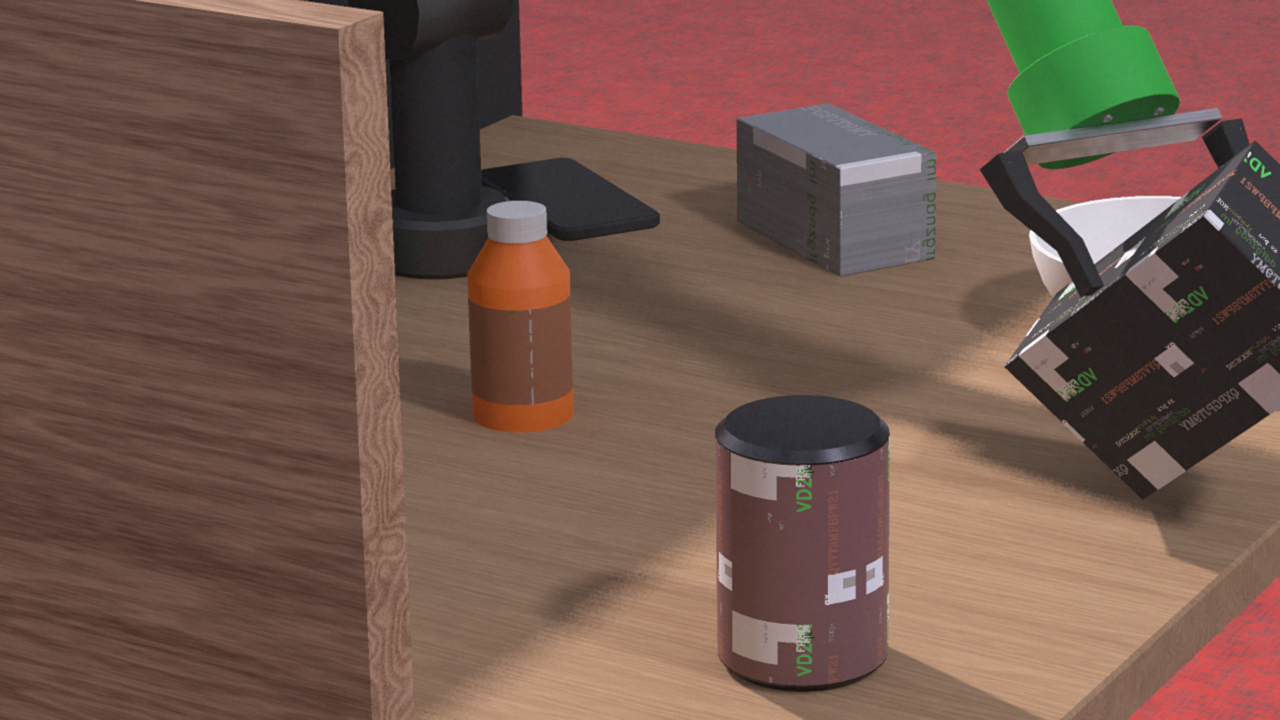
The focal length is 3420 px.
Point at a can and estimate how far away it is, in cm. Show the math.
Position in the image: (802, 542)
Edges: (802, 395), (802, 691)
Apparent span = 691 - 395 = 296 px
True span ≈ 12.7 cm
Depth = focal length × true span / apparent span = 3420 × 12.7 / 296 = 146.7 cm
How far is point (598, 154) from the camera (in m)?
2.214
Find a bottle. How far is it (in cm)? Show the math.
Position in the image: (520, 324)
Edges: (516, 201), (523, 431)
Apparent span = √((523 - 516)² + (431 - 201)²) = 230 px
True span ≈ 11.7 cm
Depth = focal length × true span / apparent span = 3420 × 11.7 / 230 = 174.0 cm
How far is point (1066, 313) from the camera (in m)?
1.602
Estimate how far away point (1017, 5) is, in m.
1.621
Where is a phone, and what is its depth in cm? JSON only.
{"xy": [572, 198], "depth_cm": 209.7}
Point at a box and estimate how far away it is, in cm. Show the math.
Position in the image: (1171, 331)
Edges: (1123, 242), (1261, 420)
Apparent span = √((1261 - 1123)² + (420 - 242)²) = 225 px
True span ≈ 10.7 cm
Depth = focal length × true span / apparent span = 3420 × 10.7 / 225 = 162.6 cm
